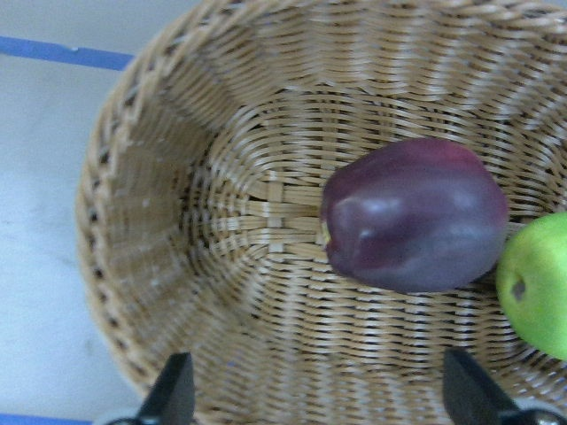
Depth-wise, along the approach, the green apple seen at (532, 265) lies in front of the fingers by 6 cm.
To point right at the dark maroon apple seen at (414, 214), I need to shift 5 cm right and 5 cm up.
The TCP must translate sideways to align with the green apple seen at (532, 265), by 12 cm right.
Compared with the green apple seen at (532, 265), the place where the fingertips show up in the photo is lower.
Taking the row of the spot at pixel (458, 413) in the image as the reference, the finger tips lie above it.
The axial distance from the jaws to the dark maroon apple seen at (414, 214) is 3 cm.
